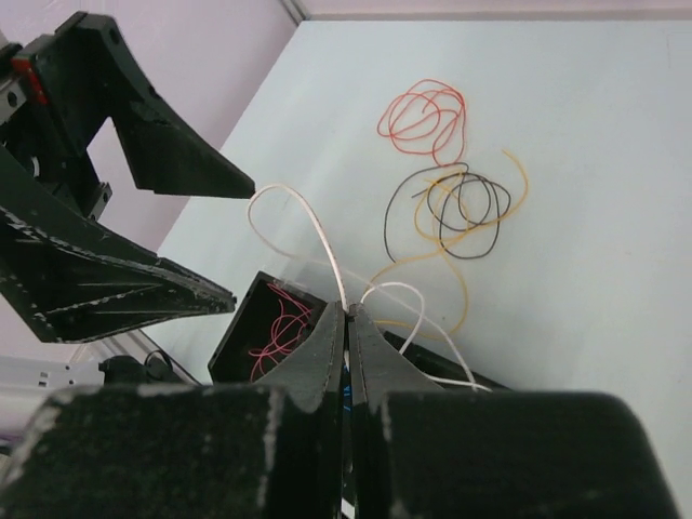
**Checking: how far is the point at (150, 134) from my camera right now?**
The camera is 9.5 inches from the point at (150, 134).

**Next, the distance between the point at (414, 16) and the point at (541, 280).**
Best guess: 21.2 inches.

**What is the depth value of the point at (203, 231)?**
I'd say 30.6 inches.

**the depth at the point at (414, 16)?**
Roughly 29.1 inches from the viewpoint.

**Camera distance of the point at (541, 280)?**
Roughly 18.4 inches.

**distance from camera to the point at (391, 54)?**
28.4 inches, roughly.

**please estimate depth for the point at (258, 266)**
Looks like 26.6 inches.

